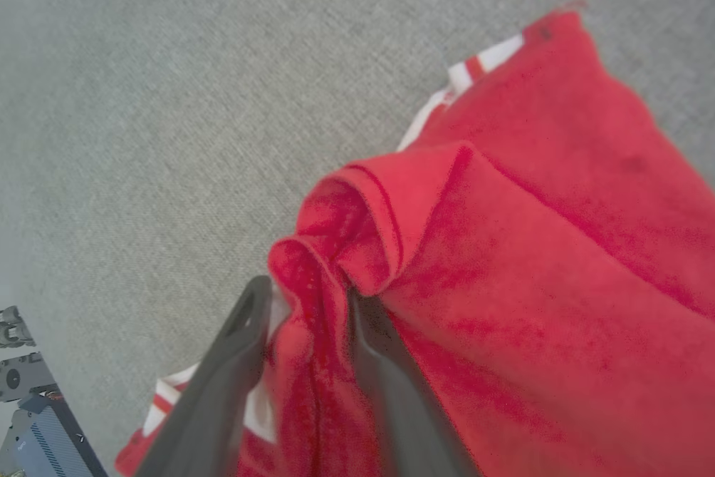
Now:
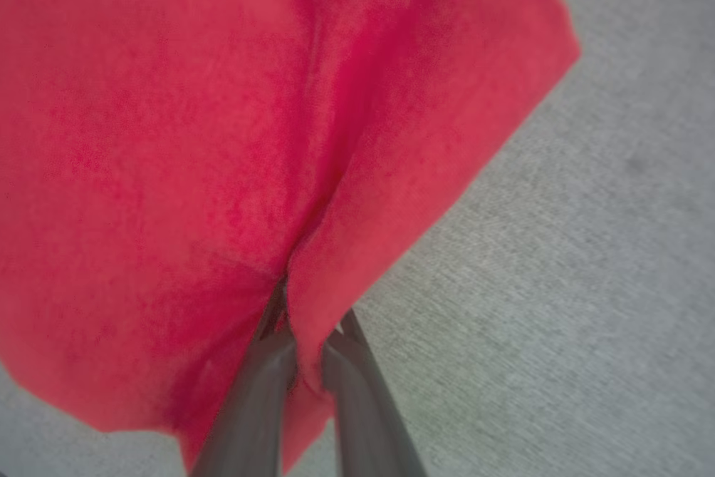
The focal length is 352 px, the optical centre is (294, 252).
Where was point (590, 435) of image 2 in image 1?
out of view
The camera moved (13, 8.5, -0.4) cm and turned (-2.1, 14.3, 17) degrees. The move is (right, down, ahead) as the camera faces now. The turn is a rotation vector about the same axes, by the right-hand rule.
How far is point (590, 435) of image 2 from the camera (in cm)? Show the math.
In image 1: out of view, so can't triangulate
Depth by eye ≈ 10.3 cm
